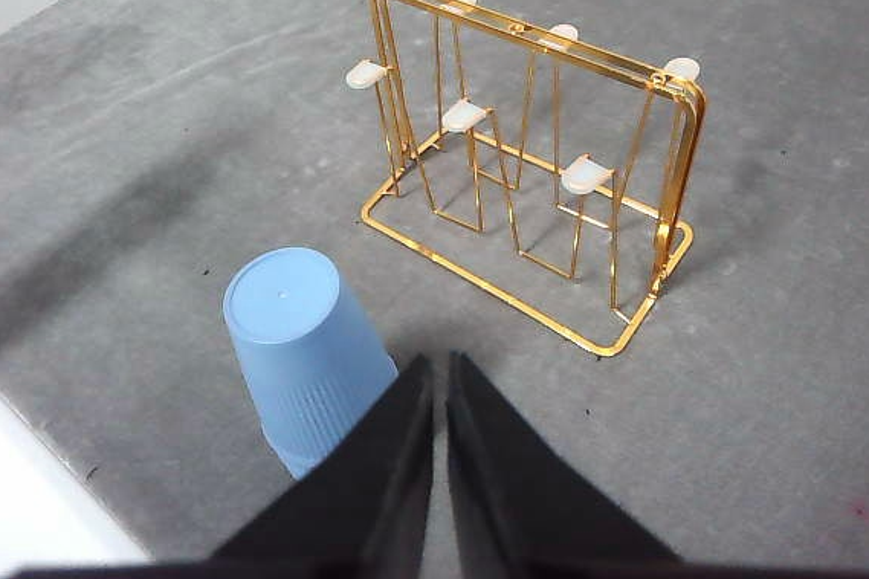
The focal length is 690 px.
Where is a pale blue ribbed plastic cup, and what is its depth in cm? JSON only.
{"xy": [318, 367], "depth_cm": 32.2}
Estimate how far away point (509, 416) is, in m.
0.097
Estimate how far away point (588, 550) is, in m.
0.068
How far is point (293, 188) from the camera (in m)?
0.581
